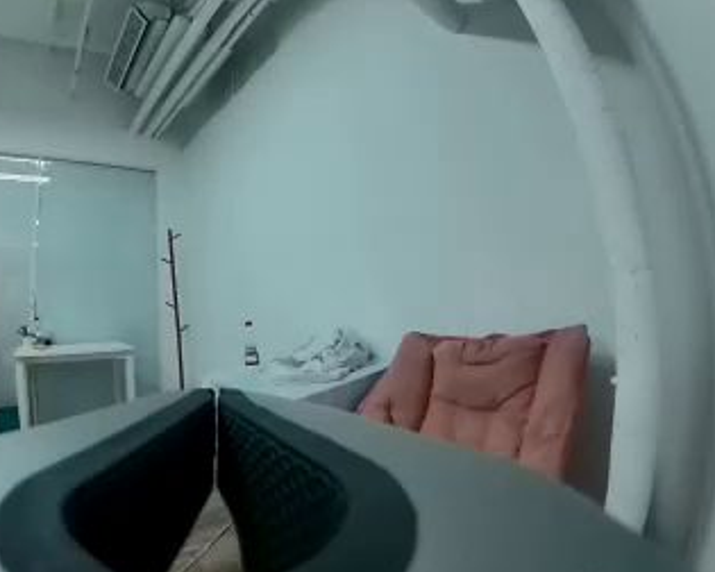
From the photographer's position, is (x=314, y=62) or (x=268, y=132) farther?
(x=268, y=132)

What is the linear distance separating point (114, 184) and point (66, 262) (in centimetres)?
84.1

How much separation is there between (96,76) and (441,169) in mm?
3221

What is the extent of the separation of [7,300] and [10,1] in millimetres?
2506

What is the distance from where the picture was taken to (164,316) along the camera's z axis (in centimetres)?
261.3

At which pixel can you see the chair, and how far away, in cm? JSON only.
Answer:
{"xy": [491, 389], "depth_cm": 106.8}

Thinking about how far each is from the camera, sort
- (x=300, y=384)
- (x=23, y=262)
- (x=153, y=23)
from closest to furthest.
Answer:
1. (x=300, y=384)
2. (x=153, y=23)
3. (x=23, y=262)

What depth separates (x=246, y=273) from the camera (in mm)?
2165

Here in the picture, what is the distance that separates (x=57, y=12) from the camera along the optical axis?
1.50 m

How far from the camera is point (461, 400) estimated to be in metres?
1.13

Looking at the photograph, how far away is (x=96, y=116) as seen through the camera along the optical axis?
2.22 m

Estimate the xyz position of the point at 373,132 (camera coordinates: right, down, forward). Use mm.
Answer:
(103, -680, 1513)

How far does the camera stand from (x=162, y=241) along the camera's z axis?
2667 millimetres

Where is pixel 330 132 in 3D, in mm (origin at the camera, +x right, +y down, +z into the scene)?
(-103, -774, 1673)

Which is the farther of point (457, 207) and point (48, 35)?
point (48, 35)

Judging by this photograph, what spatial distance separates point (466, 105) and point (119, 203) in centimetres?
271.0

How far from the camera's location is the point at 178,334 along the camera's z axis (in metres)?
2.60

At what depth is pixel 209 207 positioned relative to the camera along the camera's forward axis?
2.50 m
